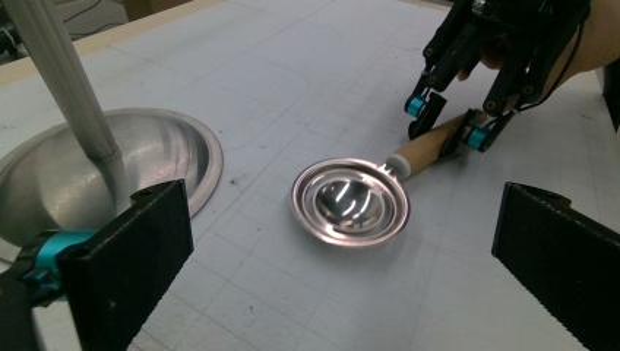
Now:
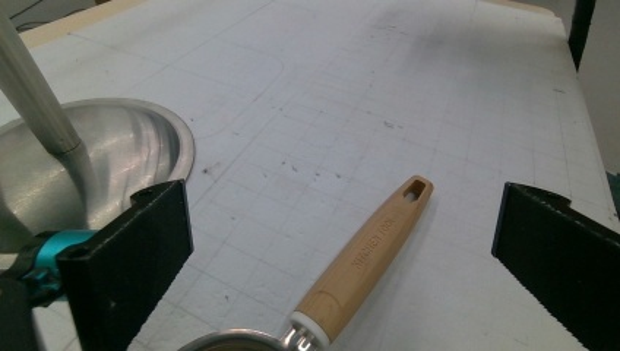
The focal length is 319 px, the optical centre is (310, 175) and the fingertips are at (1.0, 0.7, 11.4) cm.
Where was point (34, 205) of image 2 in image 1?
[71, 207]
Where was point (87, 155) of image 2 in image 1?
[122, 162]
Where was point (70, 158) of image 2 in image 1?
[107, 164]
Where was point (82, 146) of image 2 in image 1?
[118, 153]
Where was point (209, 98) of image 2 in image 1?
[237, 112]
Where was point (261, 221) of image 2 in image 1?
[285, 234]
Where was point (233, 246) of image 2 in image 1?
[258, 257]
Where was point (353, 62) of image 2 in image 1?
[377, 81]
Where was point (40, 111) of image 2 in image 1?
[84, 117]
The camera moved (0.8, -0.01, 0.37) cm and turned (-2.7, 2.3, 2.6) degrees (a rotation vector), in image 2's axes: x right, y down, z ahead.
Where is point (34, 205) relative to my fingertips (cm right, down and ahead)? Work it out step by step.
Same point in image 1: (71, 207)
Lens distortion: small
With the camera's turn undone = (71, 207) rotated by (2.7, -2.3, -2.6) degrees = (53, 204)
Disparity in x = 53 − 34 = 19 px
Pixels from centre = 53 − 310 = -257 px
Depth = (focal length × move right − pixels from centre × move ahead) ÷ disparity = (319 × 0.8 − (-257) × 0.37) ÷ 19 = (255.2 − (-95.09)) ÷ 19 = 350.29 ÷ 19 = 18.4 cm
Right of the camera ≈ -16.1 cm
Down from the camera ≈ 1.7 cm
Offset = (right, down, depth) − fingertips = (-16.1, 1.7, 18.4) − (1.0, 0.7, 11.4) = (-17.1, 1.0, 7.0) cm
Would closing now pinch that exact spot? no
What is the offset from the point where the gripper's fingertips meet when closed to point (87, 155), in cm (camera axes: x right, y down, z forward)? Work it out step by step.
Same point in image 1: (122, 162)
Lens distortion: small, but the point shifts too little to triangulate reliably
Estimated depth ≈ 20.2 cm
Right of the camera ≈ -14.3 cm
Down from the camera ≈ -1.3 cm
Offset = (right, down, depth) − fingertips = (-14.3, -1.3, 20.2) − (1.0, 0.7, 11.4) = (-15.3, -2.0, 8.8) cm
Would closing now pinch that exact spot? no
